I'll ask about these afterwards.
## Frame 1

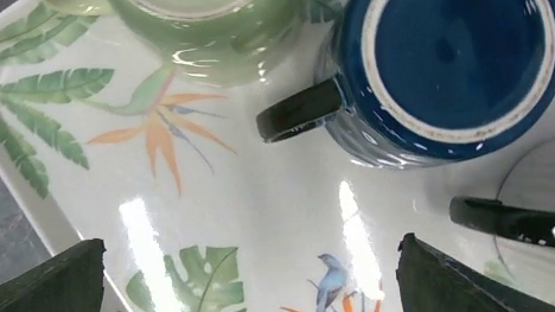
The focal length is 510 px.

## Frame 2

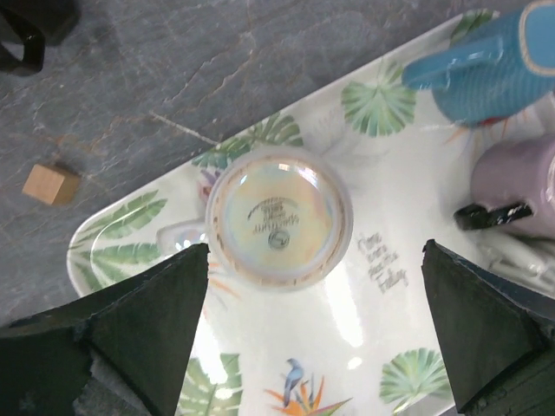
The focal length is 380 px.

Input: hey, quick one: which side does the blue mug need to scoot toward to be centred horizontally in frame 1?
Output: left
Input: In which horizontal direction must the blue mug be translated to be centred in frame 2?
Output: left
